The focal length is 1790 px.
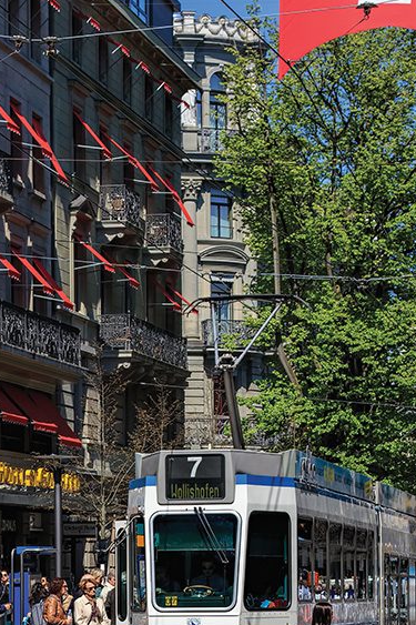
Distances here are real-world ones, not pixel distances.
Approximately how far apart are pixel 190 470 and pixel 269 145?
2429cm

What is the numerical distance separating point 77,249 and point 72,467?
624 centimetres

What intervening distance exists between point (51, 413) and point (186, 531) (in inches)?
868

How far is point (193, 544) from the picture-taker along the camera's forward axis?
20402mm

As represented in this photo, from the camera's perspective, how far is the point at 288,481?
20815 millimetres

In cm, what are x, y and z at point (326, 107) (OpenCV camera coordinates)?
(290, -501, 4361)

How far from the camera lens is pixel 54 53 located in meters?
43.8

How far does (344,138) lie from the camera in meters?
43.3

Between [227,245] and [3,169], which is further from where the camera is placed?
[227,245]

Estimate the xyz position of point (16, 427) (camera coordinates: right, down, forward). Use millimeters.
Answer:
(-4382, 2634, 40878)

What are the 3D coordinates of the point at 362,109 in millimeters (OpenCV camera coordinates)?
(3722, -4901, 43137)

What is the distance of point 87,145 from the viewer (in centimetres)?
4712

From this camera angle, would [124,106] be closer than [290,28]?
No

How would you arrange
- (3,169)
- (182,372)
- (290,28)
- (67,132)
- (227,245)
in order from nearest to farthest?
1. (290,28)
2. (3,169)
3. (67,132)
4. (182,372)
5. (227,245)

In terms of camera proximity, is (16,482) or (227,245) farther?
(227,245)

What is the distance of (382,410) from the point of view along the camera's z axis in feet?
140

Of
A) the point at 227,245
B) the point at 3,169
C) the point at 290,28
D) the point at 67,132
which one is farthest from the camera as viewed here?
the point at 227,245

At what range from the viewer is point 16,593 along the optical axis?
2997 cm

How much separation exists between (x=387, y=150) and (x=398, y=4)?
23496mm

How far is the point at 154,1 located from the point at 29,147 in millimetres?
14564

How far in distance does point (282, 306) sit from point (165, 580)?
23.8 m

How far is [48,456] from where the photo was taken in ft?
123

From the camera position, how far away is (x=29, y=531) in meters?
42.6
